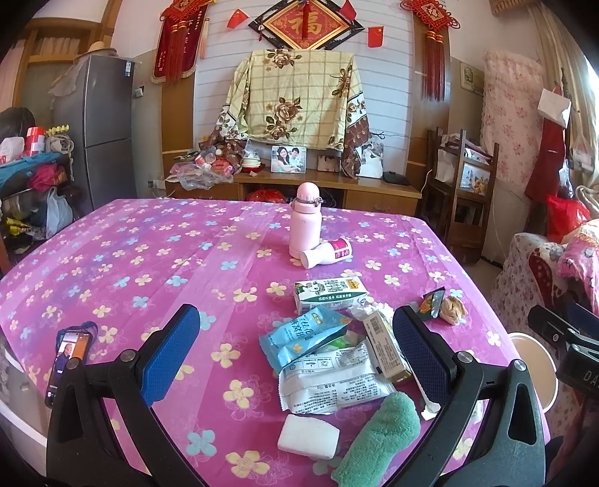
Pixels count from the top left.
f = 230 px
Which of the blue snack packet @ column 321, row 325 or the pink flask @ column 306, row 217 could the wrist camera touch with a shorter straight move?
Answer: the blue snack packet
Suppose we store range-from-camera for the pink flask @ column 306, row 217 and the blue snack packet @ column 321, row 325. Which gets the minimum of the two ranges, the pink flask @ column 306, row 217 or the blue snack packet @ column 321, row 325?
Answer: the blue snack packet
